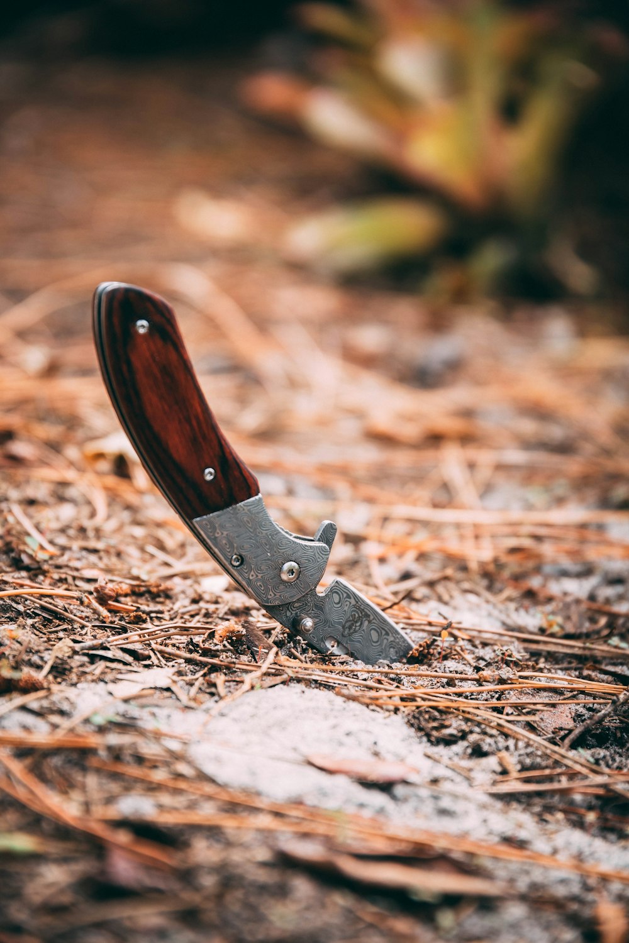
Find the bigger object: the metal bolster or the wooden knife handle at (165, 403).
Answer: the wooden knife handle
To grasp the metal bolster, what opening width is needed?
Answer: 0.8 inches
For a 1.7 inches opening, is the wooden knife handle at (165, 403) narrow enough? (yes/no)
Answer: yes
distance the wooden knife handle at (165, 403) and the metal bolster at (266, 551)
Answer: 2.1 inches
